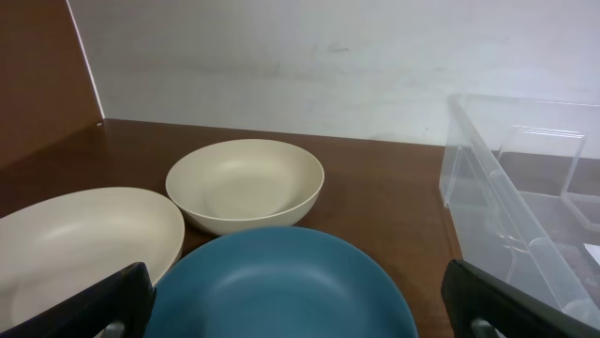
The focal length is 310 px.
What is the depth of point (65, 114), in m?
0.599
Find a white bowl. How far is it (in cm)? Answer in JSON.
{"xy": [245, 184], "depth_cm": 45.6}
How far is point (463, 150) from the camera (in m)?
0.327
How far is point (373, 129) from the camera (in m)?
0.609
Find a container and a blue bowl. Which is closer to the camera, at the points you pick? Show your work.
Container: pixel (526, 223), depth ~ 18.2 cm
Blue bowl: pixel (276, 282), depth ~ 29.3 cm
Depths: 18.2 < 29.3
Closer to the camera: container
